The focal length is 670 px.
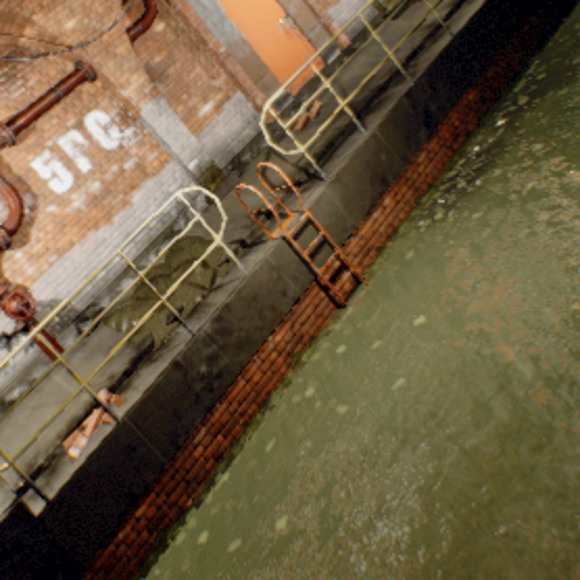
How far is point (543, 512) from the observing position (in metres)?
9.42

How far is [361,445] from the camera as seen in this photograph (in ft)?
29.0

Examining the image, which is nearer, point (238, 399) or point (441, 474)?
point (238, 399)

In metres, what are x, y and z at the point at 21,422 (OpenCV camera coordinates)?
(-3.38, 1.63, 8.26)

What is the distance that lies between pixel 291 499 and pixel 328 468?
0.61m

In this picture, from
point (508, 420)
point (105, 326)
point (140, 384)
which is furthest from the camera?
point (508, 420)

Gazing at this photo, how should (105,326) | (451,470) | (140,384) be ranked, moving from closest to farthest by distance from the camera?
(140,384) → (105,326) → (451,470)

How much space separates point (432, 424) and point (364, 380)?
1236 millimetres

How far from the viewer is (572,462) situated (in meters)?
9.73

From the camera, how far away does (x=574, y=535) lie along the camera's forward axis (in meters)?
9.07

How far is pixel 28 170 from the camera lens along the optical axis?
8773 mm

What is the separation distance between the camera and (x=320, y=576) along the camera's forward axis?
8.39m

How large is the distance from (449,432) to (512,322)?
198 cm

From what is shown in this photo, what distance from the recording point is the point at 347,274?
8671mm

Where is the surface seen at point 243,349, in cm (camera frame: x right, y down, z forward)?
(-59, 64, 791)

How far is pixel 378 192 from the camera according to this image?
917 centimetres

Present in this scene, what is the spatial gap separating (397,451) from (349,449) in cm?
75

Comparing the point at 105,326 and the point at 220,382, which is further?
the point at 105,326

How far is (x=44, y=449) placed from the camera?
7588mm

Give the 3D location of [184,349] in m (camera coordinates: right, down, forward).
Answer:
(-1.21, 0.62, 7.50)

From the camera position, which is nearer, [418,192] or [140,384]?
[140,384]

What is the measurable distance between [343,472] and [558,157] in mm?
6291

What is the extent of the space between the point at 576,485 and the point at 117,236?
22.2 feet
